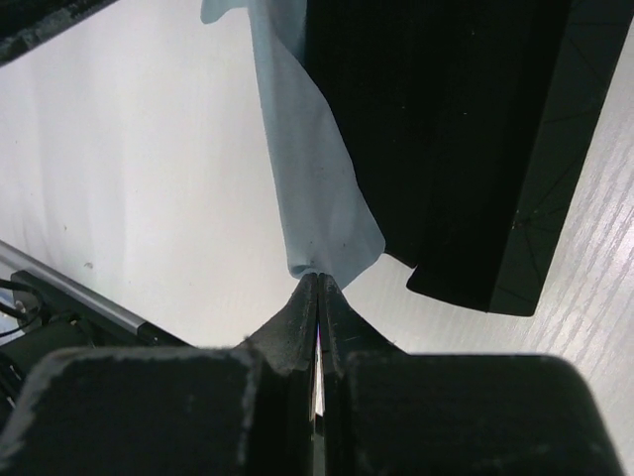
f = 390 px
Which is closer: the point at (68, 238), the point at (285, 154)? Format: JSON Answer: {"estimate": "point at (285, 154)"}
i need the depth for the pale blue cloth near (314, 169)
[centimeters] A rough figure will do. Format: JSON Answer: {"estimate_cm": 15}
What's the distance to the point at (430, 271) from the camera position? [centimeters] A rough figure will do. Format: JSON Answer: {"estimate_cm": 18}
